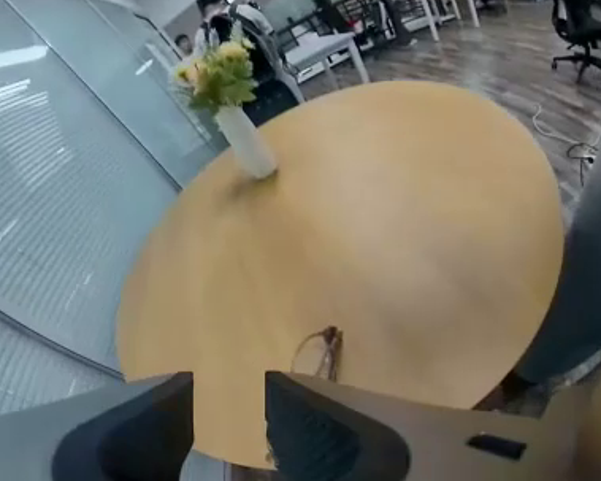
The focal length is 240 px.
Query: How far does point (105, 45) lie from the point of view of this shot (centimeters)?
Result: Point (105, 45) sits 105.9 cm from the camera.
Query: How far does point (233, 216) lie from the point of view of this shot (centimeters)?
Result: Point (233, 216) sits 51.7 cm from the camera.
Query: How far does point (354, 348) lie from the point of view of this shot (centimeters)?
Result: Point (354, 348) sits 23.7 cm from the camera.
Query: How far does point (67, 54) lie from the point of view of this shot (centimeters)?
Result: Point (67, 54) sits 68.9 cm from the camera.
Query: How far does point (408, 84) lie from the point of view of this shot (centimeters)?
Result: Point (408, 84) sits 58.8 cm from the camera.
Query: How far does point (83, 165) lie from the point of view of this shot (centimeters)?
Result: Point (83, 165) sits 65.6 cm from the camera.
